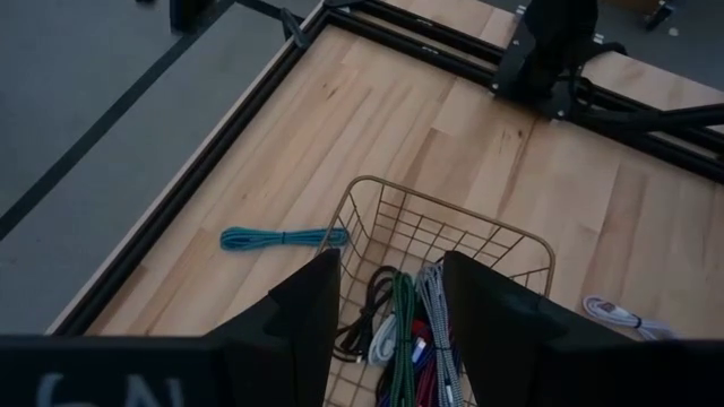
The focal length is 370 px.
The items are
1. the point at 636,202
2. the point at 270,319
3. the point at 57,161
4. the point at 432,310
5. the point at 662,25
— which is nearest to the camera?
the point at 270,319

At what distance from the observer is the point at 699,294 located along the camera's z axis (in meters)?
0.476

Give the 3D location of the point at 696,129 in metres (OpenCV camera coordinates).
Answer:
(0.516, -0.120, 0.563)

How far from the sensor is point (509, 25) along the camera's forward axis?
0.653 metres

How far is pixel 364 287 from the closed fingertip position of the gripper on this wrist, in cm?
36.8

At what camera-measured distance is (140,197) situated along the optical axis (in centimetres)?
139.9

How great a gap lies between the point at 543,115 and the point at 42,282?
162.2 centimetres

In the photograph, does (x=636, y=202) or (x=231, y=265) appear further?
(x=636, y=202)

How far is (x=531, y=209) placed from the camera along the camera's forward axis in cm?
51.6

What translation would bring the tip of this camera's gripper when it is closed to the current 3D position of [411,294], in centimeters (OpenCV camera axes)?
(4.6, 8.6, 33.1)

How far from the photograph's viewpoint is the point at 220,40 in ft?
5.674

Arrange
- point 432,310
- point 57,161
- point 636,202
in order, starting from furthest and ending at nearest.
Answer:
1. point 57,161
2. point 636,202
3. point 432,310

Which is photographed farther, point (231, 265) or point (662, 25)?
point (662, 25)

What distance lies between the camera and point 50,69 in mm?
1640

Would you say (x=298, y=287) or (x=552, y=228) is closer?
(x=298, y=287)

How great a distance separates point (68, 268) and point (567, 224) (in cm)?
155.6

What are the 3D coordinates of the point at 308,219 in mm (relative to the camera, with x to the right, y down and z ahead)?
(-77, 18, 500)

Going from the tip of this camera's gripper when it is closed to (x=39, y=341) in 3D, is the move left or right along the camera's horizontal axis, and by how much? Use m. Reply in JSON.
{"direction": "left", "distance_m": 0.043}

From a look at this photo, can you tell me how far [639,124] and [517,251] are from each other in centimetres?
26.8

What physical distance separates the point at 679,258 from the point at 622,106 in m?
0.244

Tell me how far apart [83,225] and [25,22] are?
118.7 cm

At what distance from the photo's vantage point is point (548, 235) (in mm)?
501

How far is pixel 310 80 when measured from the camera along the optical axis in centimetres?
59.4

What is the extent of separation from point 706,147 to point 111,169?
1776 mm

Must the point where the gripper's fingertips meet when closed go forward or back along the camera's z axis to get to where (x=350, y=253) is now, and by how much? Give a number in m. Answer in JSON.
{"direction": "forward", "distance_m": 0.374}

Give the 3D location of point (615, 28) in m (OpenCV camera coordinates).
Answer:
(1.241, -0.879, 1.786)

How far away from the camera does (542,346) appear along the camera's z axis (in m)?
0.059
